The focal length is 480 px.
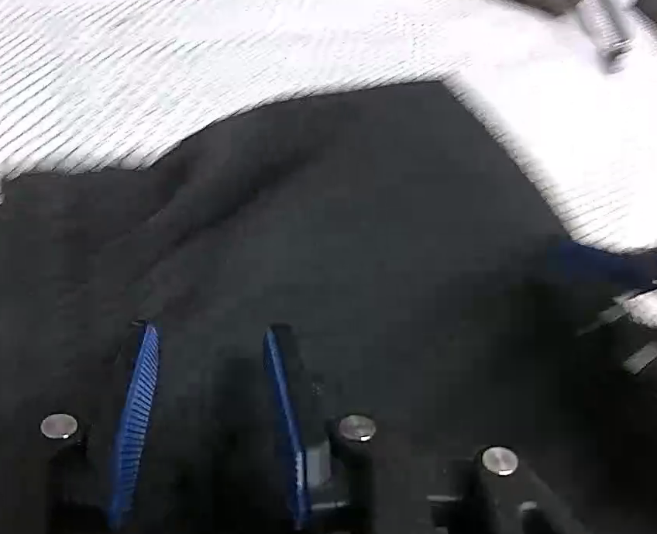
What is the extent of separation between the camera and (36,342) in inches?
5.88

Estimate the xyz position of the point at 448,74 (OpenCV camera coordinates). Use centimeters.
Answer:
(12.0, -17.3, 41.4)

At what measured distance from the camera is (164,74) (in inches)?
11.44

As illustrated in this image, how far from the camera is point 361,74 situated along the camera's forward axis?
1.184 feet

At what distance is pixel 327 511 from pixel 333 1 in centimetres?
47.5

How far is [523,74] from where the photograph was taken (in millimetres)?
485

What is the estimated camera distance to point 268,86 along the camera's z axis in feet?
1.02

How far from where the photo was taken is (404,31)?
1.444 ft

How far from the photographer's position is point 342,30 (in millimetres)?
400

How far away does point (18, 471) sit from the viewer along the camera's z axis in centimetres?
5.8

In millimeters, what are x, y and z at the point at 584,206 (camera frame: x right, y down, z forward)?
(226, -45, 372)

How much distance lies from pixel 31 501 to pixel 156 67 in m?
0.30

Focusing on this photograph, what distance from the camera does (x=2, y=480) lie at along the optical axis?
0.06 meters

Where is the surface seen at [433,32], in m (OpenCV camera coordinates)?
(0.124, -0.244, 0.464)
